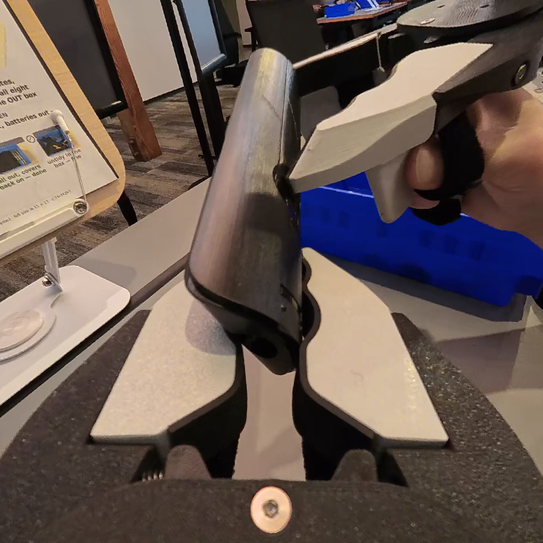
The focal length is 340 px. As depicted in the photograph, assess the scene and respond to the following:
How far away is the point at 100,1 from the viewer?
7.689ft

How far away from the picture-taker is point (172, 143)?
3311 millimetres

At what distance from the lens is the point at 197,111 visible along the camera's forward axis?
1915 mm

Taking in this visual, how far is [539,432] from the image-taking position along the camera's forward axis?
0.25m

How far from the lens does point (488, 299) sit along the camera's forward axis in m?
0.34

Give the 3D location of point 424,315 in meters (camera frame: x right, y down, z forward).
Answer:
(0.159, 0.045, 0.345)

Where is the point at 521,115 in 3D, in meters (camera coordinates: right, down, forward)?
(0.123, -0.077, 0.163)

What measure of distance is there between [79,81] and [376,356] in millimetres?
963

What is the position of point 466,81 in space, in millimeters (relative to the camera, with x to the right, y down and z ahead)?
(66, -64, 113)

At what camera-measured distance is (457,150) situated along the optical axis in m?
0.14

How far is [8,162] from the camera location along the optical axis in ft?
0.97

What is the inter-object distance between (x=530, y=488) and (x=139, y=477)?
66 mm

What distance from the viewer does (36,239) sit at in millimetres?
297

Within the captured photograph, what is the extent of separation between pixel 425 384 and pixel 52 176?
0.36 m

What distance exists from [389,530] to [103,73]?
1.04 metres

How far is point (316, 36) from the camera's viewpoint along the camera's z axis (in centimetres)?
140.7

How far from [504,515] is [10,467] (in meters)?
0.08
